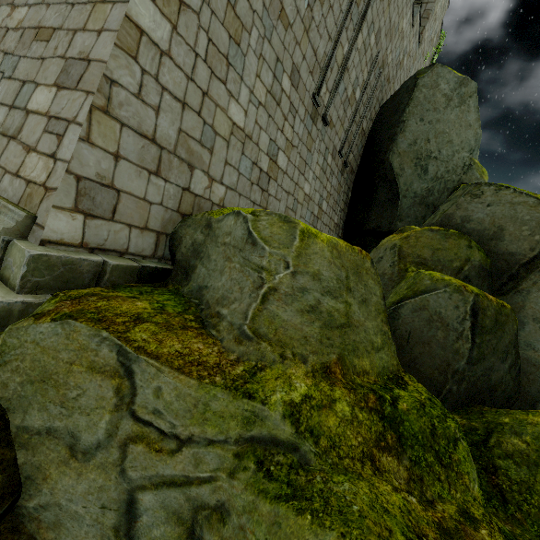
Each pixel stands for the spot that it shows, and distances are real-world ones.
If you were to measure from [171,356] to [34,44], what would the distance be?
4483mm

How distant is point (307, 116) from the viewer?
7683 mm

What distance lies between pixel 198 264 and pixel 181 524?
2.48 metres

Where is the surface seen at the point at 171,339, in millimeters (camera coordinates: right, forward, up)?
(-685, 2037, -486)

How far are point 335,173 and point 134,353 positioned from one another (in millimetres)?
10481

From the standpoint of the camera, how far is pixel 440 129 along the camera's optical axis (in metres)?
10.7

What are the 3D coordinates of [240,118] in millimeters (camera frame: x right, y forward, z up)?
(-510, 5224, 2641)

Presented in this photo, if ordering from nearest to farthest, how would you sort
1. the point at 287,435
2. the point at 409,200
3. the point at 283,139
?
the point at 287,435, the point at 283,139, the point at 409,200

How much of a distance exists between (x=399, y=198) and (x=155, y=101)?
972 centimetres

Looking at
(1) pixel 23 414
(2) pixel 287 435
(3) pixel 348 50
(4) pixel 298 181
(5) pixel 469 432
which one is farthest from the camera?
(3) pixel 348 50

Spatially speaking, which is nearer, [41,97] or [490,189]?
[41,97]

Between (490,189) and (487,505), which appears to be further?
(490,189)

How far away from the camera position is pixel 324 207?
1053 centimetres

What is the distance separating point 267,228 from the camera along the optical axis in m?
2.55

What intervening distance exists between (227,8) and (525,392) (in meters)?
6.79

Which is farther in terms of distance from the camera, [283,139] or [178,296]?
[283,139]

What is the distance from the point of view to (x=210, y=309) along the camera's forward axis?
266cm

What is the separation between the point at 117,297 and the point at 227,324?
1.07m

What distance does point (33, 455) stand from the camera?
161 cm

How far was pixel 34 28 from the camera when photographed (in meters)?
3.84

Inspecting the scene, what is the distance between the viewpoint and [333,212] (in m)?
11.6

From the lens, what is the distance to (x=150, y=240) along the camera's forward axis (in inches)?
156

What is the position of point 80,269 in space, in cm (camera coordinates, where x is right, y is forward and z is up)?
(-195, 302, 0)
